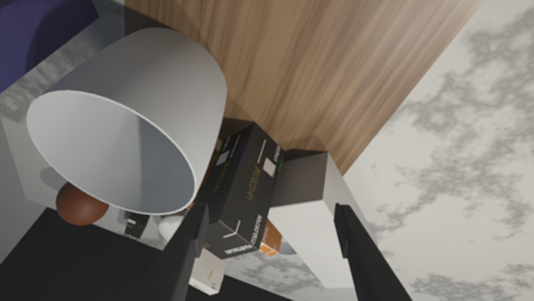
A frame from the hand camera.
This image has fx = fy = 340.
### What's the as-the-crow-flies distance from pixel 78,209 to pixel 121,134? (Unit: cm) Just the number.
17.2

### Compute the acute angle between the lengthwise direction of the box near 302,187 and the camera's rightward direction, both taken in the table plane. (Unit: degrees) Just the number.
61

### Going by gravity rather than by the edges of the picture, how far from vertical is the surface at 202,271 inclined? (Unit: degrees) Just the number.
0

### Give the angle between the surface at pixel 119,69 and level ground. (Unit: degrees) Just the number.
87

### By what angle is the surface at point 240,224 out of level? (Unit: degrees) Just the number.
90

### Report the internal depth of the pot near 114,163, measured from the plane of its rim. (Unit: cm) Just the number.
10.1

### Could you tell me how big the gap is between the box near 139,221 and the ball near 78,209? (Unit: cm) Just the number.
3.1

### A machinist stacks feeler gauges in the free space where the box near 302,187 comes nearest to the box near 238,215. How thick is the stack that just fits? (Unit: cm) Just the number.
1.0

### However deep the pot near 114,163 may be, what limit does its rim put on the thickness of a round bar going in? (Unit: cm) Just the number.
12.6

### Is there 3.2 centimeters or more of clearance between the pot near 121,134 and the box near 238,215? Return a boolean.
False

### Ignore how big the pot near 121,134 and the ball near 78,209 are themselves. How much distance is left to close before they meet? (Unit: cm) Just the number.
15.8

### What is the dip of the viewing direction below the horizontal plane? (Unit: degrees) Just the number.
43

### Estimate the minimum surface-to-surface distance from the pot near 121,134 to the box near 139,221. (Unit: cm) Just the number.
19.7

